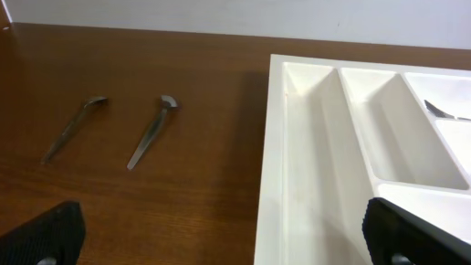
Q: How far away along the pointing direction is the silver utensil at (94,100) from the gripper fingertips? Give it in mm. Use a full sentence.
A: In the pointing direction, the distance still to close between the jaws and the silver utensil at (94,100) is 308mm.
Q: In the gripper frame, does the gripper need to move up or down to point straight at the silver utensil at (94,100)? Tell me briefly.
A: Go down.
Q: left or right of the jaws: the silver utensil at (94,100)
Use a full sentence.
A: The silver utensil at (94,100) is positioned to the gripper's left.
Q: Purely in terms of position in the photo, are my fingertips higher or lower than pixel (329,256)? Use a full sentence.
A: In the photo, the fingertips appear higher than pixel (329,256).
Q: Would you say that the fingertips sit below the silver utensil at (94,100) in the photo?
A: Yes.
